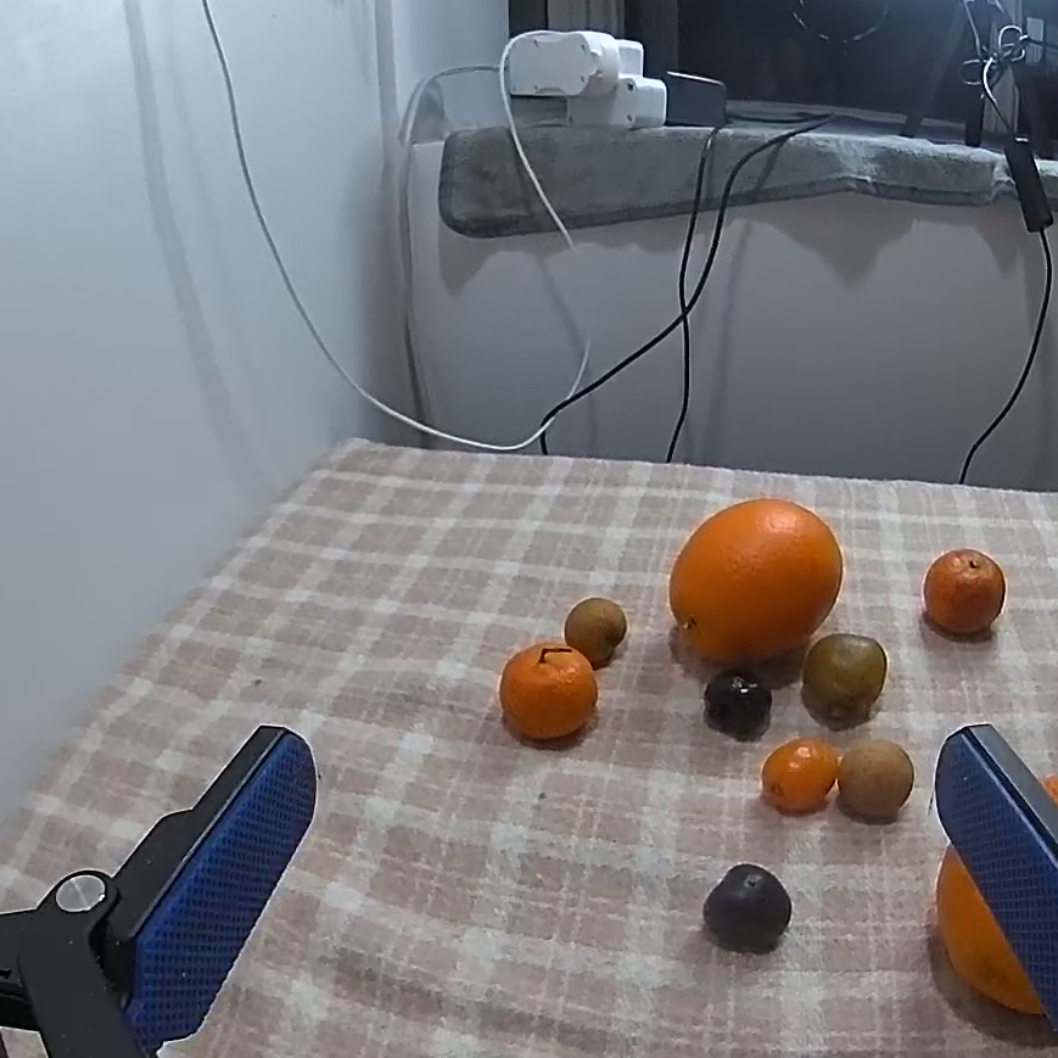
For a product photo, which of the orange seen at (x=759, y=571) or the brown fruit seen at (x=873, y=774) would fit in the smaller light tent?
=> The brown fruit.
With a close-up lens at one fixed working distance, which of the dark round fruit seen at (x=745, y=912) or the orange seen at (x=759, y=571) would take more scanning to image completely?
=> The orange.
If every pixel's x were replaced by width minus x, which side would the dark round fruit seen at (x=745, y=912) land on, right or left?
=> Left.
